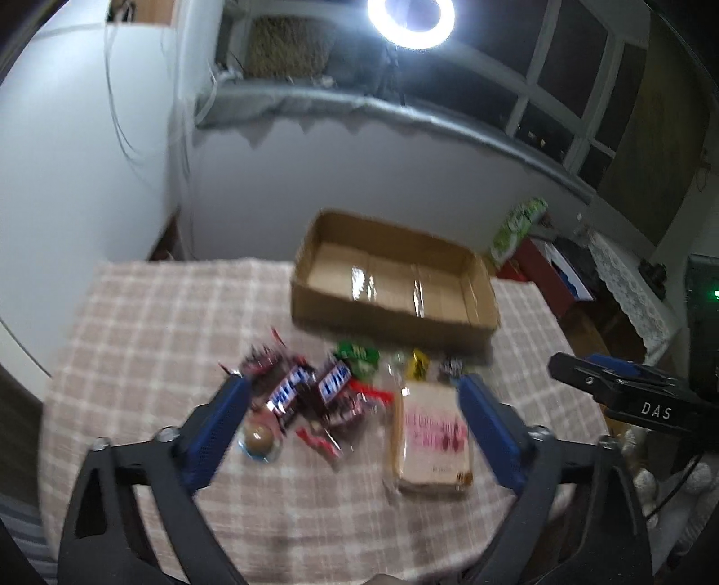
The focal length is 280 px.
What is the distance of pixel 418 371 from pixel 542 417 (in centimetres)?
20.1

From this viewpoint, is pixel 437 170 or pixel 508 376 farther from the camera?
pixel 437 170

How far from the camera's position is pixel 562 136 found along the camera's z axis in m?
1.298

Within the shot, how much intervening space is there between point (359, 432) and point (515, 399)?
0.711ft

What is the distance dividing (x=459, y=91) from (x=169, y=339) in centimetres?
166.9

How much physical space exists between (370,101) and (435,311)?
1.804 feet

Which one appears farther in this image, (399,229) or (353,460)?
(399,229)

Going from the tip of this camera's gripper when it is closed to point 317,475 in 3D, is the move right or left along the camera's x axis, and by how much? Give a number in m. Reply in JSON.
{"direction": "left", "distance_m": 0.033}

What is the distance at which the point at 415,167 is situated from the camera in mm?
716

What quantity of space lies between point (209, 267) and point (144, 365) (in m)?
0.163

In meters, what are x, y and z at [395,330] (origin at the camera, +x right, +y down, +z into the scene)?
(0.046, 0.036, 0.312)

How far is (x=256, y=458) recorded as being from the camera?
20.6 centimetres

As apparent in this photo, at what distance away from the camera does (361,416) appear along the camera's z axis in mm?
234

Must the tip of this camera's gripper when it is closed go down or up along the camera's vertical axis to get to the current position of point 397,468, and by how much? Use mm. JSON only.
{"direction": "down", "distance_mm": 108}

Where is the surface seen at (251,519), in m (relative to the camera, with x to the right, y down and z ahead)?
(-0.086, 0.185, 0.165)

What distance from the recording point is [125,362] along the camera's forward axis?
0.224 metres

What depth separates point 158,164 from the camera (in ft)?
1.538

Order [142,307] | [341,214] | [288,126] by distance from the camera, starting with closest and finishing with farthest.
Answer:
1. [142,307]
2. [341,214]
3. [288,126]

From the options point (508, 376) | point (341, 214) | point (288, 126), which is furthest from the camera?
point (288, 126)

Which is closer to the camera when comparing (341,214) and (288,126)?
(341,214)

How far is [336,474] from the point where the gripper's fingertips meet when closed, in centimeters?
14.9

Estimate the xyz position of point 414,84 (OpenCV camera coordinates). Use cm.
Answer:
(31.1, -111.7, 109.5)

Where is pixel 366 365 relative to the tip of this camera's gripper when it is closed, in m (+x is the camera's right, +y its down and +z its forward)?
(0.012, 0.037, 0.166)

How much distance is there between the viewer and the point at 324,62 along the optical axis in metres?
0.889

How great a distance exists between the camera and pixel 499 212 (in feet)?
2.847

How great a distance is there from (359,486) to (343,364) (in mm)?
125

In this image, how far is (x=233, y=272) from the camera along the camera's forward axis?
350 millimetres
